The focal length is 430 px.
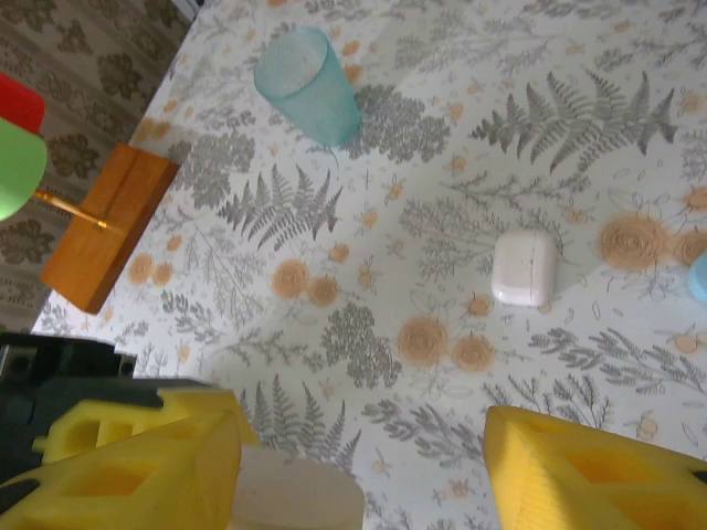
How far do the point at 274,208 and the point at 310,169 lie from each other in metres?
0.06

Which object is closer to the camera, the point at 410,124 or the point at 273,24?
the point at 410,124

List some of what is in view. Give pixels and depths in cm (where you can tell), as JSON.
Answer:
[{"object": "teal cup", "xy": [307, 83]}, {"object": "closed white case", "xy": [524, 266], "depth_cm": 32.0}, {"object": "lid", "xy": [293, 497], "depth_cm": 9.7}]

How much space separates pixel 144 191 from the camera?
1.762ft

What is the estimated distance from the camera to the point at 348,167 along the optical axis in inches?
17.41

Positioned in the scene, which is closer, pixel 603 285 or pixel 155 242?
pixel 603 285

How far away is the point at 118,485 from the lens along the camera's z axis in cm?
7.2

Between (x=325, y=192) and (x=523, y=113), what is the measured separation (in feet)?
0.66

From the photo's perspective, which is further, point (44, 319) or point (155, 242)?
point (44, 319)

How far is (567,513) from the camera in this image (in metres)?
0.06

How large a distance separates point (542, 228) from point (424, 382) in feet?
0.51

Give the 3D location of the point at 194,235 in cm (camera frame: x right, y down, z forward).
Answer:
(-18.8, -3.4, 50.0)

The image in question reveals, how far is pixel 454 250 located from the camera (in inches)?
14.52

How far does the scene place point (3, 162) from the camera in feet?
1.10

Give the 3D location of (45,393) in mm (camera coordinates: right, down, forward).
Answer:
(-97, 40, 132)

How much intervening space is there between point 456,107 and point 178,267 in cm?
34.8

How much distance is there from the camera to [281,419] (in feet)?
1.26

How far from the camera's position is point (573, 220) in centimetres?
33.7
